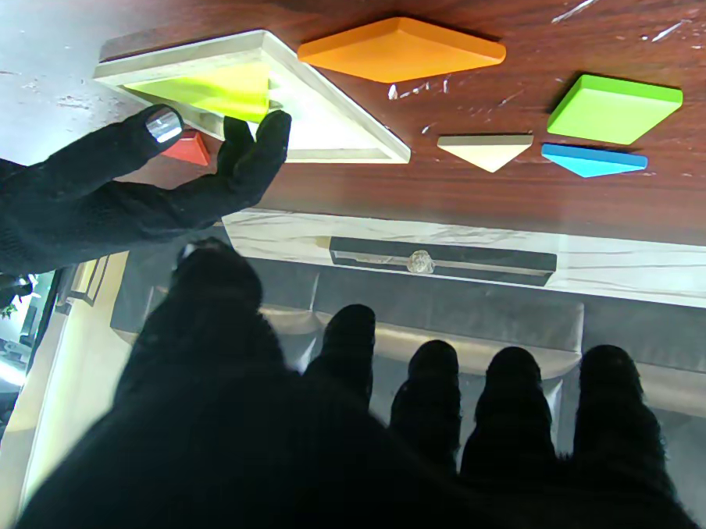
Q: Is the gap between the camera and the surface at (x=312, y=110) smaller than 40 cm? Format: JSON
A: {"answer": true}
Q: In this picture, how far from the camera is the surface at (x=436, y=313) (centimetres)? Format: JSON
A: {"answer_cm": 65.0}
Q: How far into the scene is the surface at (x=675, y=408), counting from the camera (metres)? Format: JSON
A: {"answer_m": 0.485}
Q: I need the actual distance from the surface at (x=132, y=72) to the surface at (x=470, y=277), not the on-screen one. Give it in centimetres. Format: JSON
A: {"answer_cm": 48.9}
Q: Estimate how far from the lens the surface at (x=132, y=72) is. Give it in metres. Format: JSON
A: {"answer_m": 0.258}
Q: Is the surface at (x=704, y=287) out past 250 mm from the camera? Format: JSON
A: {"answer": true}
